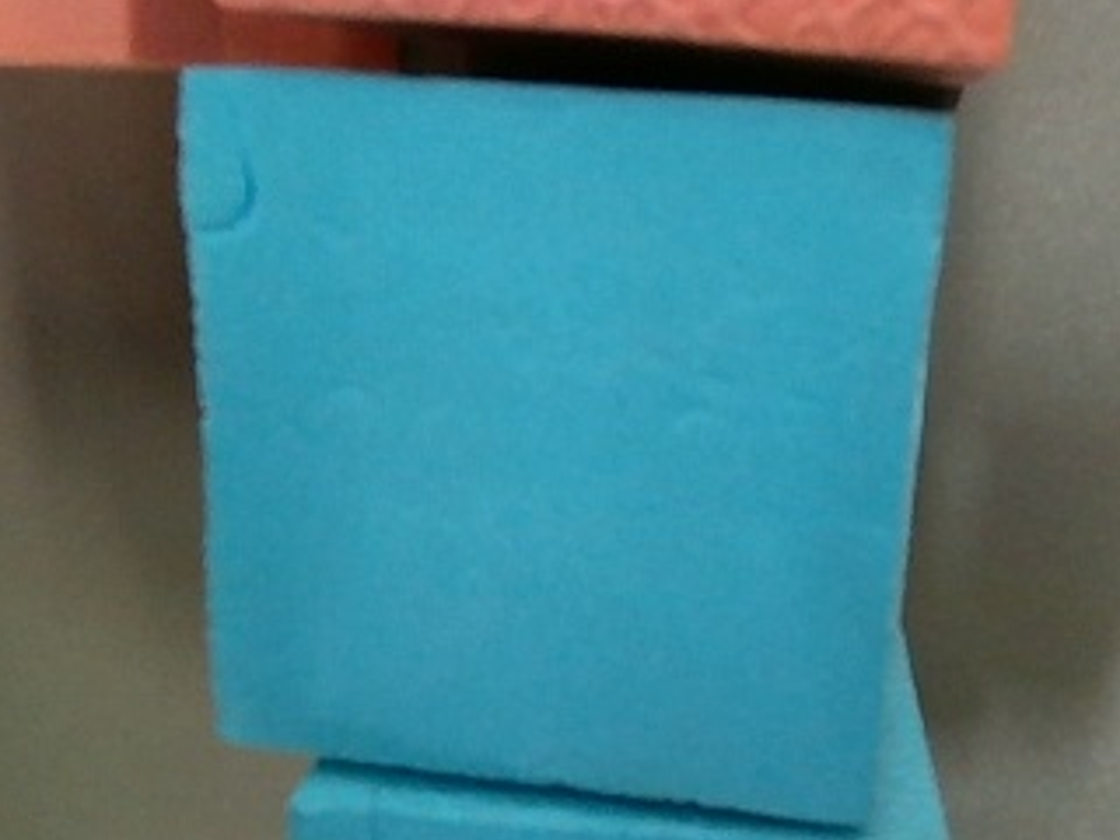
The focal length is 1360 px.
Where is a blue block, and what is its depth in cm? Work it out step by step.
Location: (565, 362)
Edges: (204, 404), (911, 471)
Size in the image = √((911 - 204)² + (471 - 404)²) = 710 px
Actual size ≈ 5.8 cm
Distance from the camera = focal length · actual size / size in the image = 1360 · 5.8 / 710 = 11.1 cm
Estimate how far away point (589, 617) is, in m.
0.112
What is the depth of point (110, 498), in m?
0.184
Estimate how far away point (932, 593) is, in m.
0.170
